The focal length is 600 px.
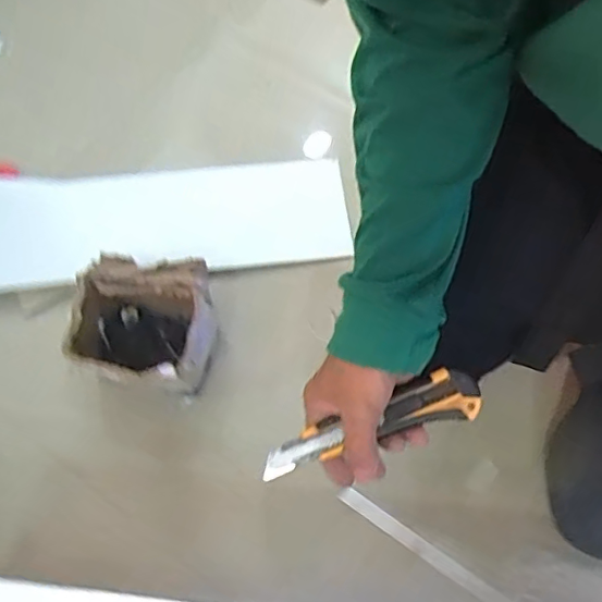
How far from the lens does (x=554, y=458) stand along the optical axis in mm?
589

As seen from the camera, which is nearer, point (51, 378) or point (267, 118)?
point (51, 378)

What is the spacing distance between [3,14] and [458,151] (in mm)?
1011

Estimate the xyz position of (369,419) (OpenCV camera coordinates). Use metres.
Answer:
(0.047, 0.082, 0.407)

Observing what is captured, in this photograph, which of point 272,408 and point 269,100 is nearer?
point 272,408

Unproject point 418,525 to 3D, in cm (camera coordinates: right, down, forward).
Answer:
(12.8, 24.4, 63.8)

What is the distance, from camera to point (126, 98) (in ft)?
4.924

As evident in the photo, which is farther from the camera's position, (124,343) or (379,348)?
(124,343)

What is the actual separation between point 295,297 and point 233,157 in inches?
43.15

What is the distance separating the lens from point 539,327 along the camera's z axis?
524mm

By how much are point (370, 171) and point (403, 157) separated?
25 millimetres

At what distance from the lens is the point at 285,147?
73.41 inches

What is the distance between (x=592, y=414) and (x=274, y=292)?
37.2cm

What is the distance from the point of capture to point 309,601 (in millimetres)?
582

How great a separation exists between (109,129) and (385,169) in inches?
47.54

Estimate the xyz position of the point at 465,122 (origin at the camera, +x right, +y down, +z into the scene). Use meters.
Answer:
(0.107, -0.115, 0.408)

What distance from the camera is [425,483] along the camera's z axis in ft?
2.159

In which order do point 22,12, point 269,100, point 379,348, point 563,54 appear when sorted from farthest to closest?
point 269,100, point 22,12, point 379,348, point 563,54

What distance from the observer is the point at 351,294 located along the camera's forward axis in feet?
1.365

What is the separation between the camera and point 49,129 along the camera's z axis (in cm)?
127.2

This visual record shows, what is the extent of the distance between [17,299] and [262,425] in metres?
0.327

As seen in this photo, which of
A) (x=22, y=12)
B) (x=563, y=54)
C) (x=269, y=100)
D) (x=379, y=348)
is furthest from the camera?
(x=269, y=100)

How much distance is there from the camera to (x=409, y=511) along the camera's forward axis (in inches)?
25.37
